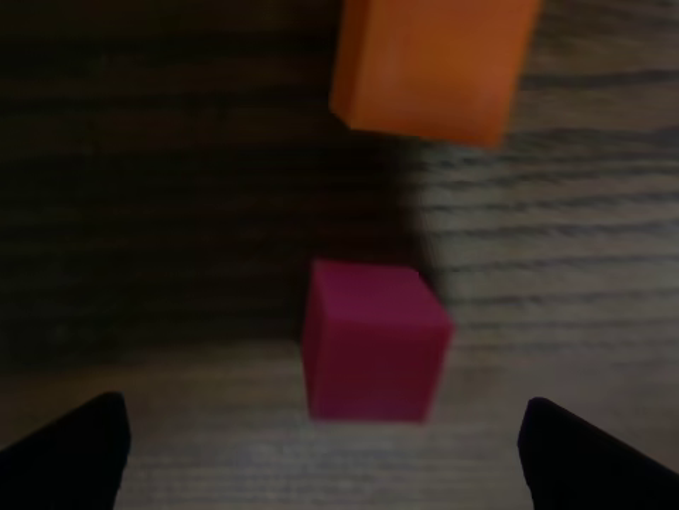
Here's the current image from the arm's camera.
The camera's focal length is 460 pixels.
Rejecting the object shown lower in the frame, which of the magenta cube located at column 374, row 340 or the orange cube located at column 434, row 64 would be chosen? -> the orange cube
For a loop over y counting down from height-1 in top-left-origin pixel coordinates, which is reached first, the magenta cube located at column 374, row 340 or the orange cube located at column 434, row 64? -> the magenta cube
